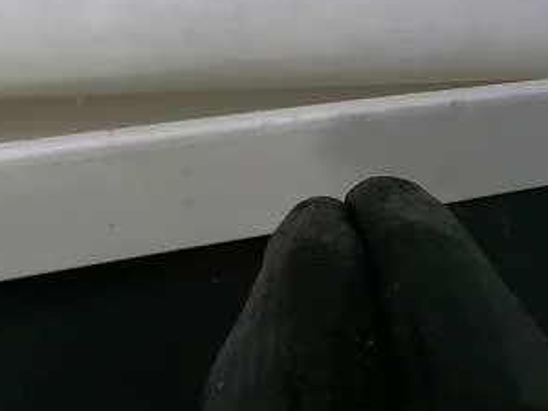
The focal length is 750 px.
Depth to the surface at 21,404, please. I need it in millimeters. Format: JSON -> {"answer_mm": 152}
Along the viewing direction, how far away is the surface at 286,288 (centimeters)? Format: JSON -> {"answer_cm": 7.4}
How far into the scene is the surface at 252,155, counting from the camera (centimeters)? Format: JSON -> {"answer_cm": 12.9}
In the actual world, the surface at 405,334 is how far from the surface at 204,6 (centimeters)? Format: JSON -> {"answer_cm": 9.5}
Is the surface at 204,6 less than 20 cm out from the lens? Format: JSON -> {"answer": true}
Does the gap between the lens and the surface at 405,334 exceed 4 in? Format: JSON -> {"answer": false}
